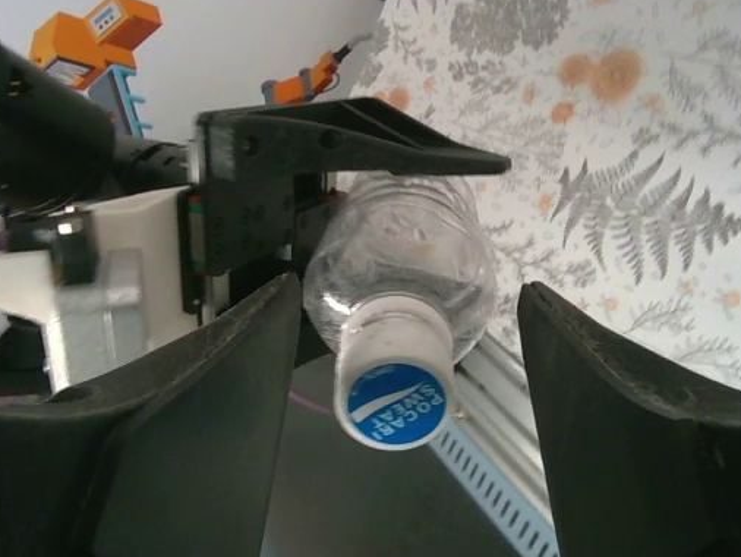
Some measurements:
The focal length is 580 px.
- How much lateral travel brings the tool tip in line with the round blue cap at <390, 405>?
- 0.005 metres to the left, approximately.
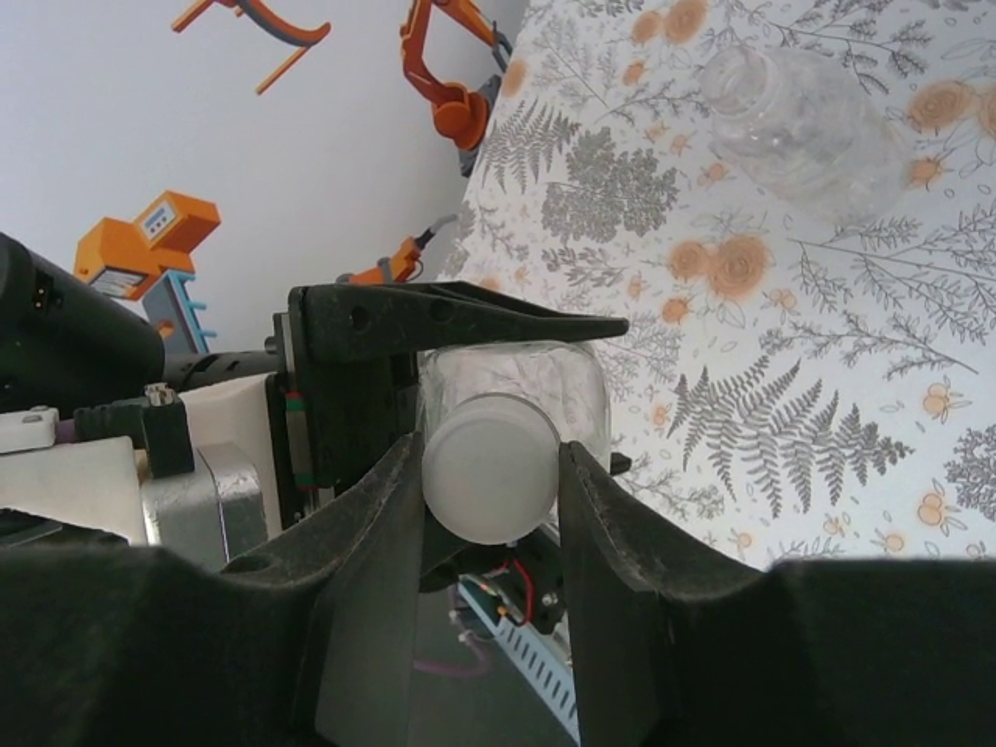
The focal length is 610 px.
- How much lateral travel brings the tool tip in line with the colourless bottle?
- 0.136 metres to the right, approximately.
